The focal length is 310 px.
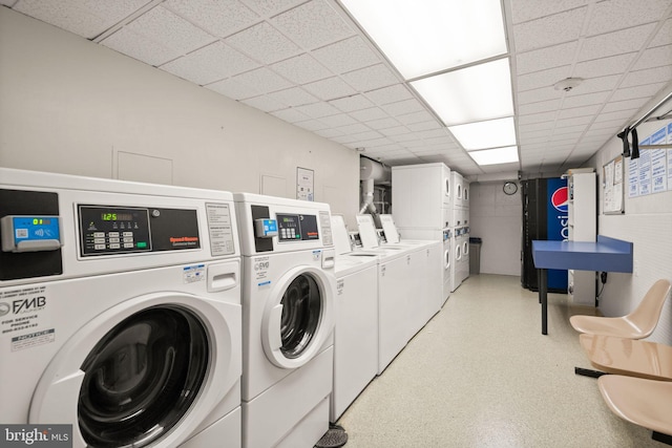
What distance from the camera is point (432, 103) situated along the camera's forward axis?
2596mm

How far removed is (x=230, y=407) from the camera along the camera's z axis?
3.85 feet

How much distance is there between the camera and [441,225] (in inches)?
180

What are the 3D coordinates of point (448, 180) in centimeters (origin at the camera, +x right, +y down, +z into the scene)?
(184, -70, 498)

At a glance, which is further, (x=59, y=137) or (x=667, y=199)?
(x=667, y=199)

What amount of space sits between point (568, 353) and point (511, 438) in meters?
1.57

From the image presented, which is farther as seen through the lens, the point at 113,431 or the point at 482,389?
the point at 482,389

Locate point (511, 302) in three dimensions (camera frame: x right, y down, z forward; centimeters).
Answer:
(261, 117, 453)

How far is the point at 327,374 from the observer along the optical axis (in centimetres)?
178

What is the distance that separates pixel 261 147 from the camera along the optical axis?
108 inches

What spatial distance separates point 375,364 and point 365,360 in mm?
214

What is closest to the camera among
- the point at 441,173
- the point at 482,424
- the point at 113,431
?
the point at 113,431

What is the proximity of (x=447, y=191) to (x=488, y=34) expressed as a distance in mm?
3484

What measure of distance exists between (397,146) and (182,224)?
339cm

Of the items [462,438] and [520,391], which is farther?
[520,391]

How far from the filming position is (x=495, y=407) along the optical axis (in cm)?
205

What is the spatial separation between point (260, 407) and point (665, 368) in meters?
2.13

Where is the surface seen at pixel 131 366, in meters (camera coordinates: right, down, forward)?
(-0.65, 0.45, 0.97)

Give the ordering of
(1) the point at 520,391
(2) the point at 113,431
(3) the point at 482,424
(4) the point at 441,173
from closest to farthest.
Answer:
(2) the point at 113,431 < (3) the point at 482,424 < (1) the point at 520,391 < (4) the point at 441,173

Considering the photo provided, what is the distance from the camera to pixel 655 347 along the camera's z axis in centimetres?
191

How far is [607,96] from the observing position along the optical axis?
236 centimetres

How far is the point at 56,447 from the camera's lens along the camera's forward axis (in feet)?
2.35

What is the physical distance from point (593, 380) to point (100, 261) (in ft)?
10.7
